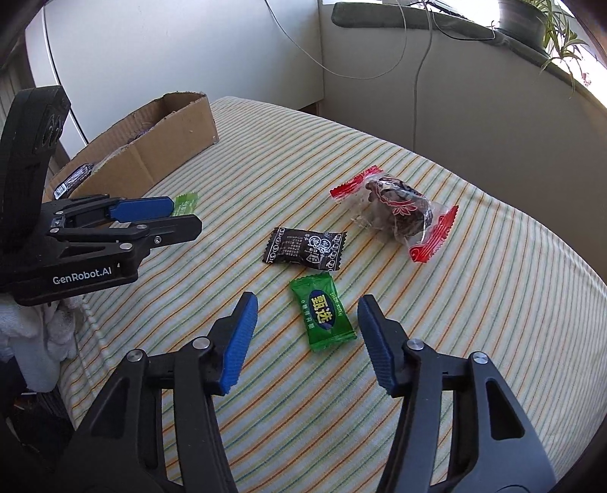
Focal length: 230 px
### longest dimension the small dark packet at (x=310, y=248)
4.9 centimetres.

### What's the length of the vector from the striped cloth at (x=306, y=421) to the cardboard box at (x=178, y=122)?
27.4 centimetres.

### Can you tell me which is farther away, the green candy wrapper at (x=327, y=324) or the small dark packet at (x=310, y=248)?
The small dark packet.

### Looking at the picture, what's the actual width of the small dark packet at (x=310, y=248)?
2.2 centimetres.

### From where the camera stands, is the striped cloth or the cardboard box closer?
The striped cloth.

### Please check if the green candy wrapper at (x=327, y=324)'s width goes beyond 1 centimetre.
Yes.

